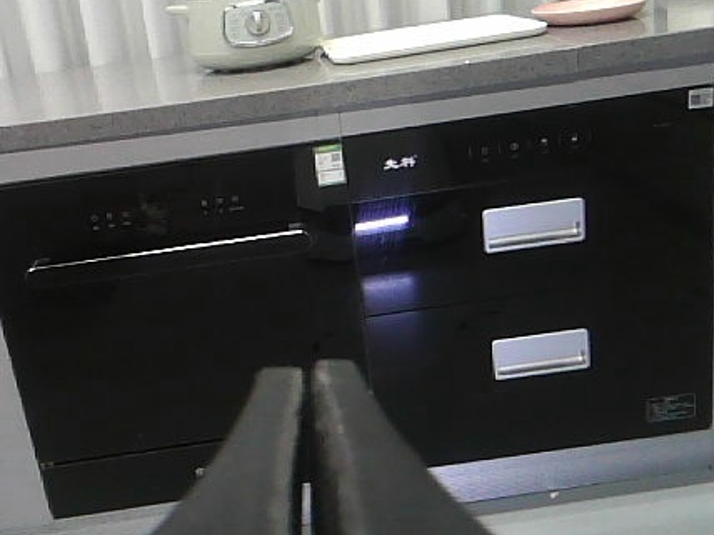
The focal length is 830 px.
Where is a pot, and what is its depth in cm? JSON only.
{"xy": [247, 25], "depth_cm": 138.4}
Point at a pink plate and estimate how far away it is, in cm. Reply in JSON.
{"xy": [618, 5], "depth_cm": 144.3}
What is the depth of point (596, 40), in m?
1.262
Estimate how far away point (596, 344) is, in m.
1.411
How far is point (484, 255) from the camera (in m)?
1.350
